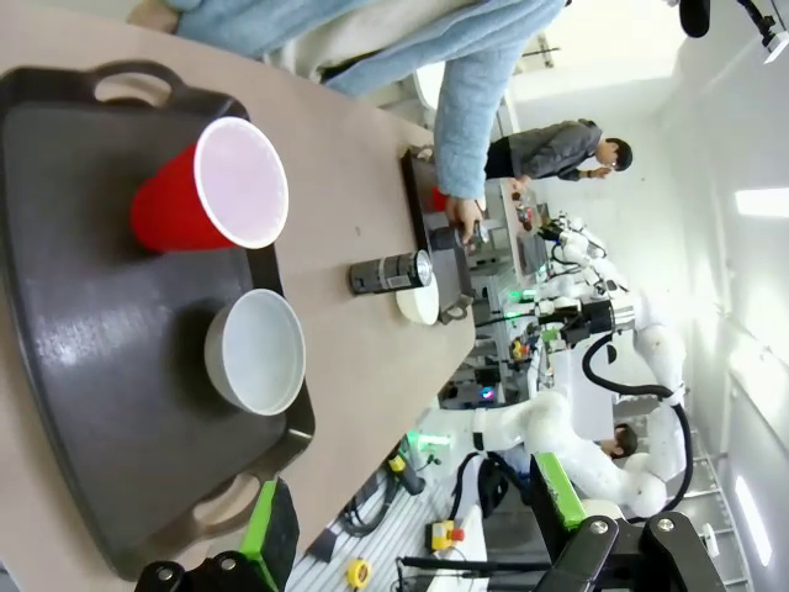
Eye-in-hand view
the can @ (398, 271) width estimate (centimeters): 4.8
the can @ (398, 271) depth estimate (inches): 23.6
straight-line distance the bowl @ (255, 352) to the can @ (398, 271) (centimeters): 24.7
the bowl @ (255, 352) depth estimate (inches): 16.5
